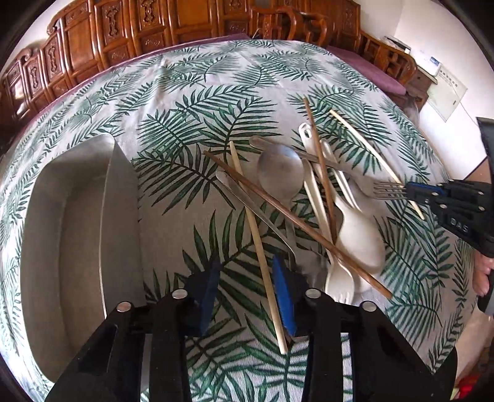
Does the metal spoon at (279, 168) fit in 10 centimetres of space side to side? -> yep
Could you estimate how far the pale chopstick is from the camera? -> 14.3 centimetres, roughly.
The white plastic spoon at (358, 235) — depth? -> Approximately 12.6 centimetres.
